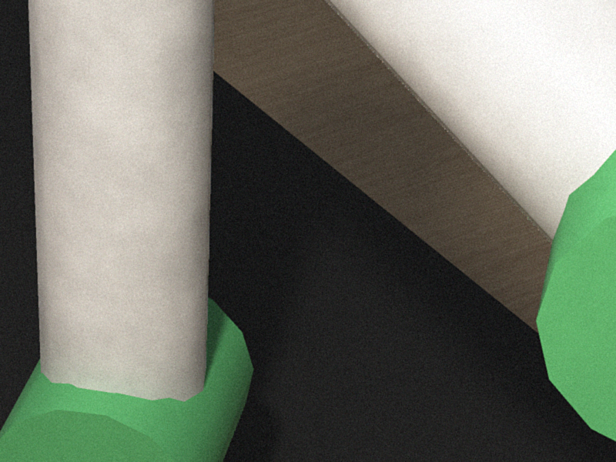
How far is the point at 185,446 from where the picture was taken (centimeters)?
94.1 centimeters

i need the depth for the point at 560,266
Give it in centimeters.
63.1 centimeters

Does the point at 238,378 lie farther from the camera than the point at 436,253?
nope

